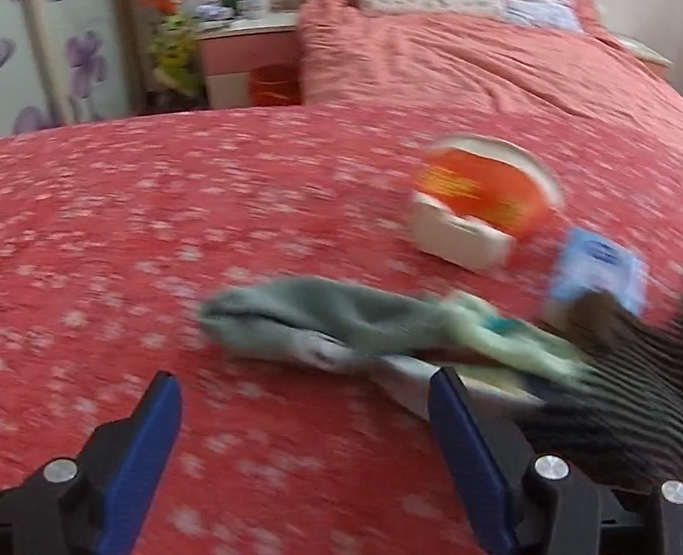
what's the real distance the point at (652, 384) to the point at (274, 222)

22.3 cm

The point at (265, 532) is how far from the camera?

14.8 cm

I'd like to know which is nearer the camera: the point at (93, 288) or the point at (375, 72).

the point at (93, 288)

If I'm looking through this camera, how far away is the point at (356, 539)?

14.8 cm

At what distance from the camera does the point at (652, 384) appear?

15.4 cm

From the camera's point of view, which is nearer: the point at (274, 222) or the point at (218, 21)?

the point at (274, 222)

